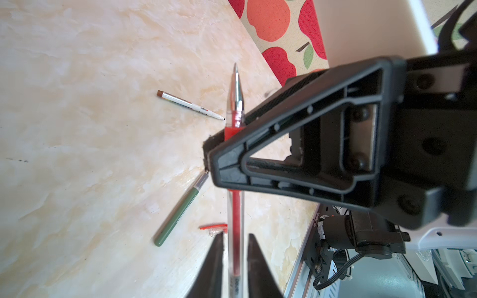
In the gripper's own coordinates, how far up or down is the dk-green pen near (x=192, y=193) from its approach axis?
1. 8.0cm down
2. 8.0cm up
1
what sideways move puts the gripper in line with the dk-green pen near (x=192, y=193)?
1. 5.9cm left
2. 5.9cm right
1
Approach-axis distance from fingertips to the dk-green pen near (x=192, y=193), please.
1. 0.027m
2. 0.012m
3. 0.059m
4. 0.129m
4
